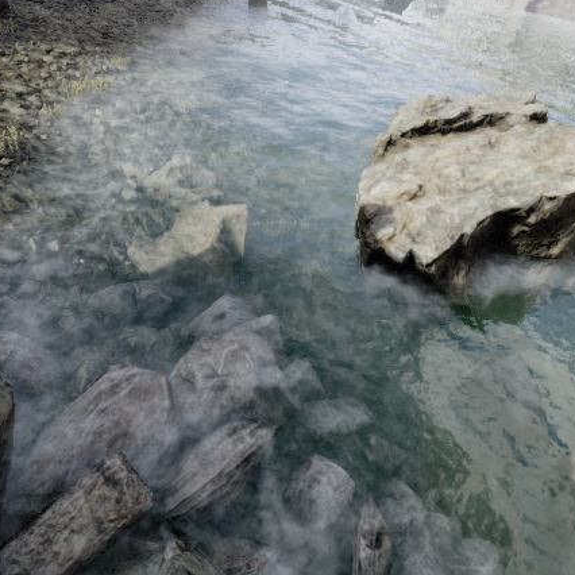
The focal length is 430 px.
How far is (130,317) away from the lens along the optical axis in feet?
15.7

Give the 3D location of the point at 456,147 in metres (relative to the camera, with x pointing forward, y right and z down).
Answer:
(5.14, 2.11, -1.75)

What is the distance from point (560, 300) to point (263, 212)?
15.4 ft

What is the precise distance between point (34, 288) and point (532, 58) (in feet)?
80.9

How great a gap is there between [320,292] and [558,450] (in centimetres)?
313

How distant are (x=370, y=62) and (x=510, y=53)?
10972mm

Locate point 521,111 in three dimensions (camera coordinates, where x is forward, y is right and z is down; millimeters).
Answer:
(5658, 3266, -2466)

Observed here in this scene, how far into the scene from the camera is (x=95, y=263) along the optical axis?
4.99 m

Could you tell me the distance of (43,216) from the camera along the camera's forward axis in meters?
4.92

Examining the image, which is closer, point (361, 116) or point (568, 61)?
point (361, 116)

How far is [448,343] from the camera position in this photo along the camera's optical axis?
18.7 feet

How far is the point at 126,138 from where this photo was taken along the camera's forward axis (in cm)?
655

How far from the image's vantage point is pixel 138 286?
187 inches

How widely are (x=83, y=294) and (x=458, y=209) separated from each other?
13.1ft

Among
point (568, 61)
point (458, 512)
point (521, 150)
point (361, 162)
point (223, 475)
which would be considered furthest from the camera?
point (568, 61)

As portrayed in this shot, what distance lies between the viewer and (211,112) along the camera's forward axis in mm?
7945

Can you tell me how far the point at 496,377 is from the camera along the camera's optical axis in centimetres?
451

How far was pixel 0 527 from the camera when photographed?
2.96 m

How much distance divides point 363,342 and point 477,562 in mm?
2439

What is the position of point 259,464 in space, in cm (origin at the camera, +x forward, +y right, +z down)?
(378, -22, 147)

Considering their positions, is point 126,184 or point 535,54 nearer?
point 126,184

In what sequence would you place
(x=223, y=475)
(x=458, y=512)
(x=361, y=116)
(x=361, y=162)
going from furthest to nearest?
1. (x=361, y=116)
2. (x=361, y=162)
3. (x=458, y=512)
4. (x=223, y=475)

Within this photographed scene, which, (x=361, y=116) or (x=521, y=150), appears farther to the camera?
(x=361, y=116)
